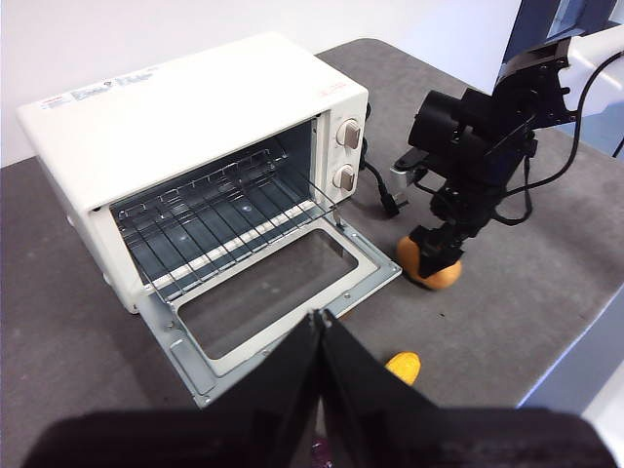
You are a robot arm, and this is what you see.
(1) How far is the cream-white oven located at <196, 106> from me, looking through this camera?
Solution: 0.510 meters
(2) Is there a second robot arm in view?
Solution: Yes, on the right
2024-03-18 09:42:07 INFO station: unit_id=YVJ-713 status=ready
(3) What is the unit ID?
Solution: YVJ-713
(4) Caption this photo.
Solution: Robot arms beside an open white toaster oven
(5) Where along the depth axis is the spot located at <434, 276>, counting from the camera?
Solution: 0.565 meters
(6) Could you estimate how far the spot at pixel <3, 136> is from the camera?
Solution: 0.719 meters
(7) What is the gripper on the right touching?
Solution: A rounded orange object
